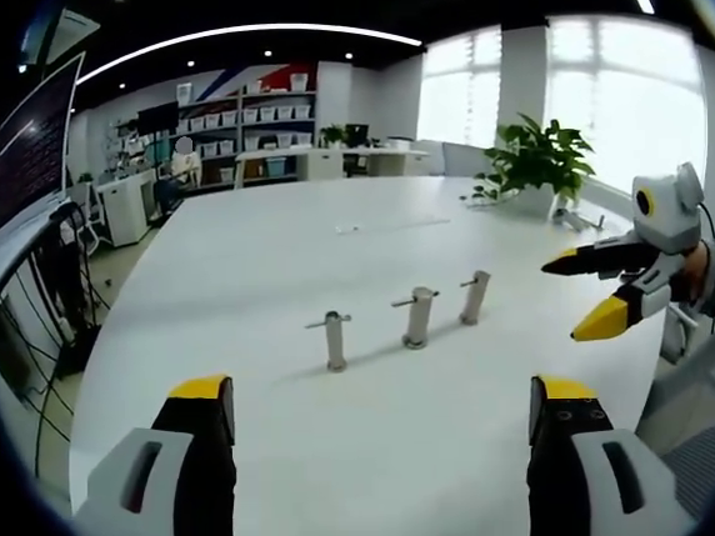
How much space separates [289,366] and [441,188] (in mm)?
1001

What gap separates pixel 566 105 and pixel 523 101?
53.8cm

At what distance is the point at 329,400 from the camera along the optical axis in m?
0.208

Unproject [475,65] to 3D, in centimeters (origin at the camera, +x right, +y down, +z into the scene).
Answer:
(154.0, -274.5, 253.0)

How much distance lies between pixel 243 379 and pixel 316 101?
17.488 ft

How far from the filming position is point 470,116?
9.485 feet

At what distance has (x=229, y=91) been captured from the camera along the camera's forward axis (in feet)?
12.649

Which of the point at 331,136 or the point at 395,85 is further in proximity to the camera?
the point at 395,85

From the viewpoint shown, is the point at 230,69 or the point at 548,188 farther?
the point at 230,69

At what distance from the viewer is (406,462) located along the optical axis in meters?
0.155

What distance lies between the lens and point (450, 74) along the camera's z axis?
2.983 m

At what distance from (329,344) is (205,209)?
71.9 cm

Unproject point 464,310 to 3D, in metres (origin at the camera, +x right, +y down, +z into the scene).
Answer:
(0.127, 0.051, 0.296)

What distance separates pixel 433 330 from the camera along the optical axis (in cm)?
28.9

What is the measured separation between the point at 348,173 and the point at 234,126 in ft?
7.956

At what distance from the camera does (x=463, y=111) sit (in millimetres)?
2988

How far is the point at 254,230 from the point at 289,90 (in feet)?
16.230

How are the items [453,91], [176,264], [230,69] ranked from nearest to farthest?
[176,264] → [453,91] → [230,69]

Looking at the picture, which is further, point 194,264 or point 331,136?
point 331,136

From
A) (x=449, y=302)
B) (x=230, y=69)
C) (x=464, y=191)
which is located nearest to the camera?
(x=449, y=302)

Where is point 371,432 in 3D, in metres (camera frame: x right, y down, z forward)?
(0.009, 0.130, 0.180)

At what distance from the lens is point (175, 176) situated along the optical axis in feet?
10.030

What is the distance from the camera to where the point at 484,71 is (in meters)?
2.441
